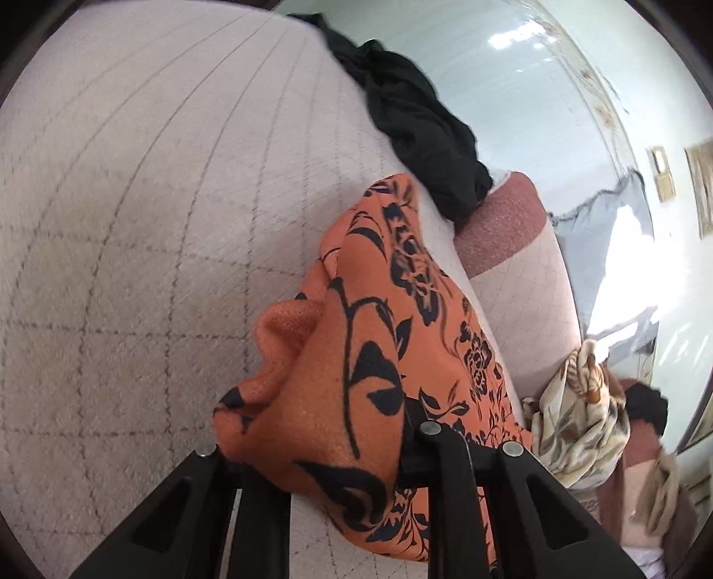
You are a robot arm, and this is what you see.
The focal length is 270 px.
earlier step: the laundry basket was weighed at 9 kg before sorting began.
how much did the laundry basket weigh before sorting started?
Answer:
it weighed 9 kg.
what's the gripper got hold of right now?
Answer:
it's gripping a piece of orange fabric with a black floral print.
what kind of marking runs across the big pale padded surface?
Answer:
it has thin dark stitched lines that cross to make a grid.
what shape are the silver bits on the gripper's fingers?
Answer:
small and round
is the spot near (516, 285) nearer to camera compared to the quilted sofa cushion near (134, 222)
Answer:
No
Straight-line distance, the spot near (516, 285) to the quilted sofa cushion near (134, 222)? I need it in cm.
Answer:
56.5 cm
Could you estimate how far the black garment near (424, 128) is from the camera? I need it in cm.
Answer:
31.6 cm
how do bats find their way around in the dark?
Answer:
most bats use echolocation, making high-pitched sounds and listening for the echoes.
